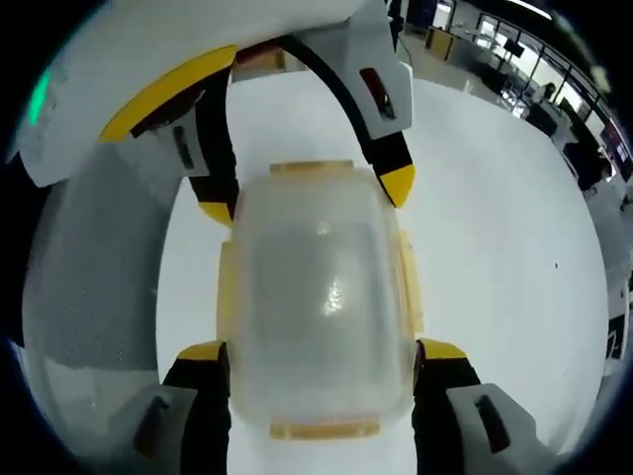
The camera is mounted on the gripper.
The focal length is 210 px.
more remote of the container at 316,298 and the spot at 212,323 - The spot at 212,323
more distant of the spot at 169,280 / the spot at 243,290 - The spot at 169,280
Euclidean the spot at 169,280–the container at 316,298 - 7 in
lens-to-spot at 401,308 distance - 5 in
